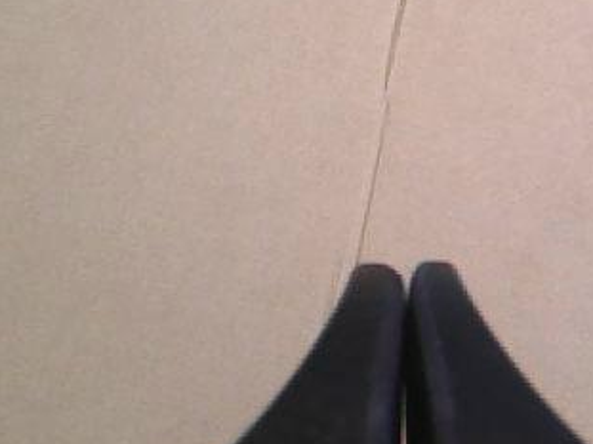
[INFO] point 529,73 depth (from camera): 34.6 cm
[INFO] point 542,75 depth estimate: 34.6 cm
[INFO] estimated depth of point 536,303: 32.3 cm
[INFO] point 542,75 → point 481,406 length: 28.0 cm
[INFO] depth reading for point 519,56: 34.8 cm
